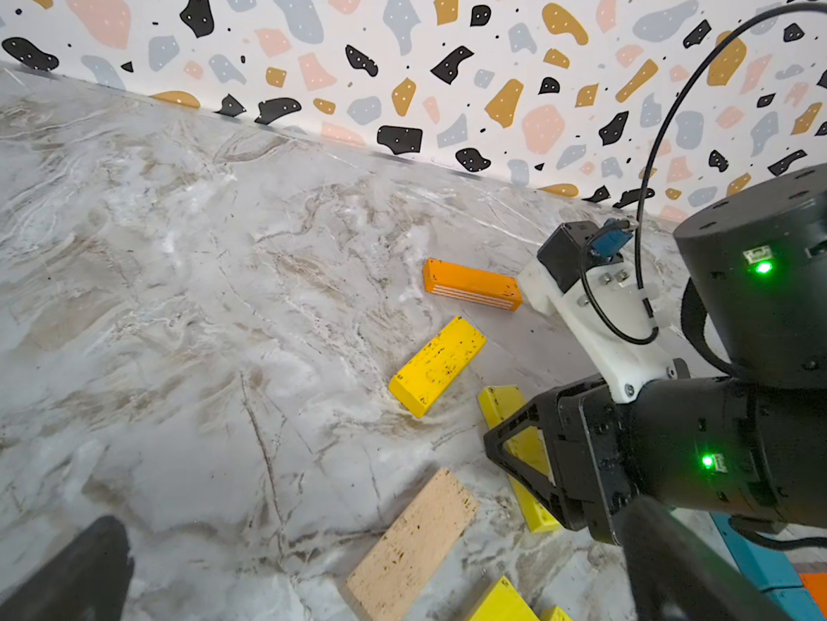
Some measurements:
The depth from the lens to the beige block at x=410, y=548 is 25.0 centimeters.
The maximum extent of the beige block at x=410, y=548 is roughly 8.7 centimeters.
